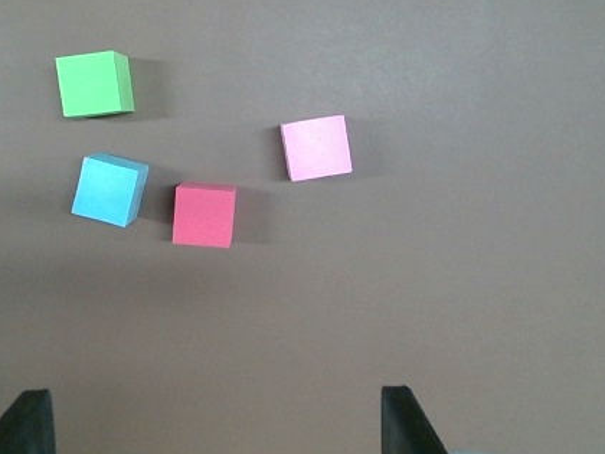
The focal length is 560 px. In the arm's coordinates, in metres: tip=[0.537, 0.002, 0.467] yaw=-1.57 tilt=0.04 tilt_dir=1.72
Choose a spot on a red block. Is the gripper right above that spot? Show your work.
Red block: at (205, 208)
Where the gripper would land: (258, 194)
Offset right in the picture ≈ -0.053 m
Offset up in the picture ≈ -0.006 m
Picture right, in the arm's axes = (cos(yaw), sin(yaw)) = (cos(-1.57), sin(-1.57)) = (0.001, -1.000)
Picture up, in the arm's axes = (-sin(yaw), cos(yaw)) = (1.000, 0.001)
Move = offset right * picture right + offset up * picture up = -0.053 * (0.001, -1.000) + (-0.006) * (1.000, 0.001) = (-0.006, 0.053) m
Target = tip + move = (0.537, 0.002) + (-0.006, 0.053) = (0.531, 0.055) m
Distance to move = sqrt((-0.006)^2 + 0.053^2) = 0.053 m
Lined up (within 0.02 m)? 0.053 >= 0.02, so no
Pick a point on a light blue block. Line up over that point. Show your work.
Light blue block: at (113, 182)
Where the gripper would land: (258, 194)
Offset right in the picture ≈ -0.148 m
Offset up in the picture ≈ 0.021 m
Picture right, in the arm's axes = (cos(yaw), sin(yaw)) = (cos(-1.57), sin(-1.57)) = (0.001, -1.000)
Picture up, in the arm's axes = (-sin(yaw), cos(yaw)) = (1.000, 0.001)
Move = offset right * picture right + offset up * picture up = -0.148 * (0.001, -1.000) + 0.021 * (1.000, 0.001) = (0.021, 0.148) m
Target = tip + move = (0.537, 0.002) + (0.021, 0.148) = (0.558, 0.150) m
Distance to move = sqrt(0.021^2 + 0.148^2) = 0.149 m
Already lined up (within 0.02 m)? 0.149 >= 0.02, so no
